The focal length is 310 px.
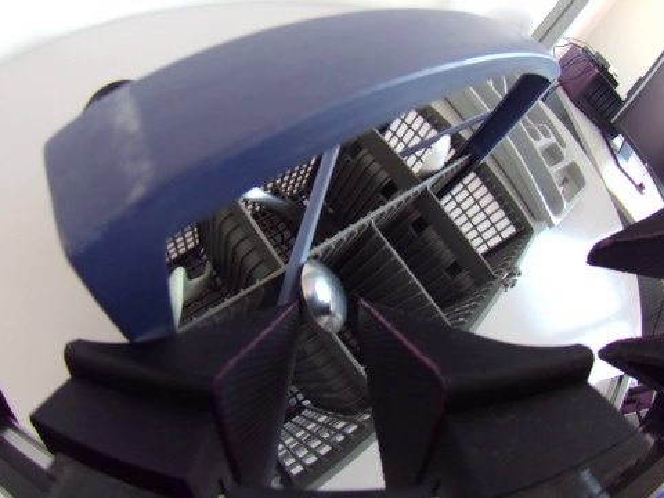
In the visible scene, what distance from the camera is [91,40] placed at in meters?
0.277

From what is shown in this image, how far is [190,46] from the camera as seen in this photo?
0.323 m

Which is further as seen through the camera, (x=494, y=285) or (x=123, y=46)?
(x=123, y=46)

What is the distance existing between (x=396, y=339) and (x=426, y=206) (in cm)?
13.1

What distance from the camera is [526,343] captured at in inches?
11.66

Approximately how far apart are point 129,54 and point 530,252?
23.39 inches

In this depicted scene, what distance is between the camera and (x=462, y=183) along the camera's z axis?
0.688 ft

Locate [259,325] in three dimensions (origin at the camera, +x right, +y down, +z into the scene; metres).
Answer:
(-0.017, 0.019, 0.073)

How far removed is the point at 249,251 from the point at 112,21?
496 millimetres

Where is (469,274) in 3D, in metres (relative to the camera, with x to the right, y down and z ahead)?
(0.084, 0.017, 0.179)

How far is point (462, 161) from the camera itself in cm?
18.6

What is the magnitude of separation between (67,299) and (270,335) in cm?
21.4

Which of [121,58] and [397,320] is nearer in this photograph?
[397,320]

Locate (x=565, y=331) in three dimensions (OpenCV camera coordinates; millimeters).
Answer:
(313, 118, 328)

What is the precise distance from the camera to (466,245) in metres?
0.175

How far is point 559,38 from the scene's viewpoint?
1.752 ft

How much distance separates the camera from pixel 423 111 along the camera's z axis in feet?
0.693

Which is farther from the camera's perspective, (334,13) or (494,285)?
(334,13)

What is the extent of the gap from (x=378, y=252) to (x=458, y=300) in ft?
0.219

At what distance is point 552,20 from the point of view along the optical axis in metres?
0.513

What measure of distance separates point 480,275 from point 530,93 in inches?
4.40

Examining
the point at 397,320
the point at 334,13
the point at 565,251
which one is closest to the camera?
the point at 397,320

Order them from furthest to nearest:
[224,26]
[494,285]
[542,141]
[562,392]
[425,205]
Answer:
[542,141]
[224,26]
[425,205]
[494,285]
[562,392]
